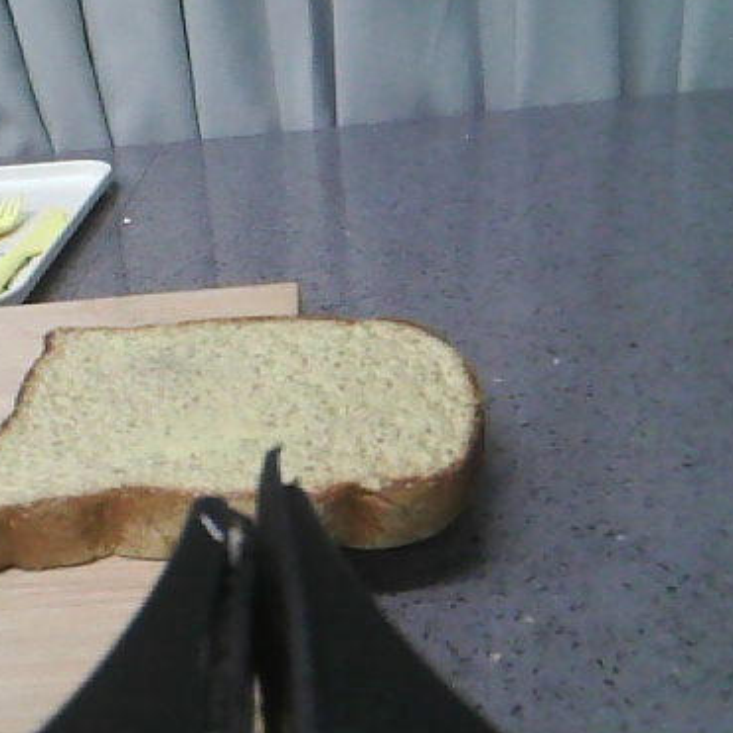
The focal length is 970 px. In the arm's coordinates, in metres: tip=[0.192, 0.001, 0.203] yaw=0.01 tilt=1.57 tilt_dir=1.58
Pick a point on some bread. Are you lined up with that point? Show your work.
Bread: at (240, 421)
Going straight down, the gripper lands: below the image
Offset right in the image ≈ -0.010 m
Offset up in the image ≈ 0.146 m
Image right, in the arm's axes = (cos(yaw), sin(yaw)) = (cos(0.01), sin(0.01)) = (1.000, 0.010)
Image up, in the arm's axes = (-sin(yaw), cos(yaw)) = (-0.010, 1.000)
Move = offset right · image right + offset up · image up = -0.010 · (1.000, 0.010) + 0.146 · (-0.010, 1.000) = (-0.011, 0.146) m
Goal = tip + move = (0.192, 0.001) + (-0.011, 0.146) = (0.181, 0.147) m
Distance to move = √((-0.011)² + 0.146²) = 0.146 m
Lined up (within 0.02 m)? 0.146 ≥ 0.02, so no
